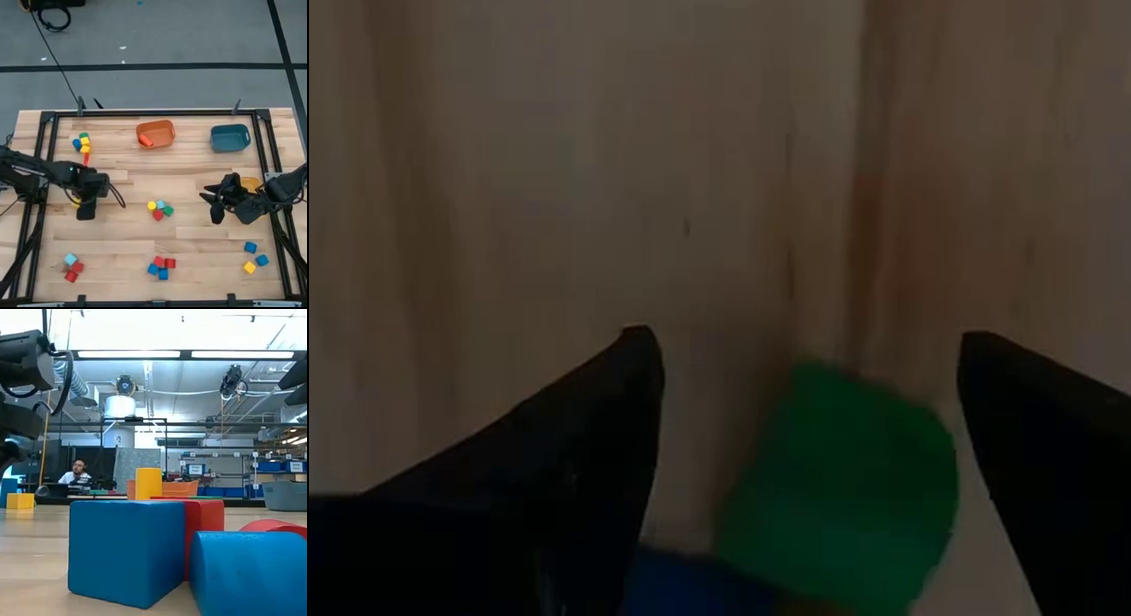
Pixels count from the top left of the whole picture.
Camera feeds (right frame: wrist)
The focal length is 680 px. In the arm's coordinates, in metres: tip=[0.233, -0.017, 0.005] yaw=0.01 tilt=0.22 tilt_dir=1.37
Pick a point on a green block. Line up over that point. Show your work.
Green block: at (842, 504)
Where the gripper would land: (820, 359)
Offset right in the image ≈ 0.002 m
Offset up in the image ≈ -0.019 m
Image right, in the arm's axes = (cos(yaw), sin(yaw)) = (cos(0.01), sin(0.01)) = (1.000, 0.010)
Image up, in the arm's axes = (-sin(yaw), cos(yaw)) = (-0.010, 1.000)
Move = offset right × image right + offset up × image up = 0.002 × (1.000, 0.010) + (-0.019) × (-0.010, 1.000) = (0.002, -0.019) m
Goal = tip + move = (0.233, -0.017) + (0.002, -0.019) = (0.235, -0.036) m
Distance to move = √(0.002² + (-0.019)²) = 0.019 m
Already lined up (within 0.02 m)? 0.019 < 0.02, so yes
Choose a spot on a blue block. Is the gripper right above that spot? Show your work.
Blue block: at (684, 588)
Where the gripper would land: (820, 359)
Offset right in the image ≈ -0.023 m
Offset up in the image ≈ -0.042 m
Image right, in the arm's axes = (cos(yaw), sin(yaw)) = (cos(0.01), sin(0.01)) = (1.000, 0.010)
Image up, in the arm's axes = (-sin(yaw), cos(yaw)) = (-0.010, 1.000)
Move = offset right × image right + offset up × image up = -0.023 × (1.000, 0.010) + (-0.042) × (-0.010, 1.000) = (-0.023, -0.042) m
Goal = tip + move = (0.233, -0.017) + (-0.023, -0.042) = (0.210, -0.059) m
Distance to move = √((-0.023)² + (-0.042)²) = 0.048 m
Lined up (within 0.02 m)? 0.048 ≥ 0.02, so no
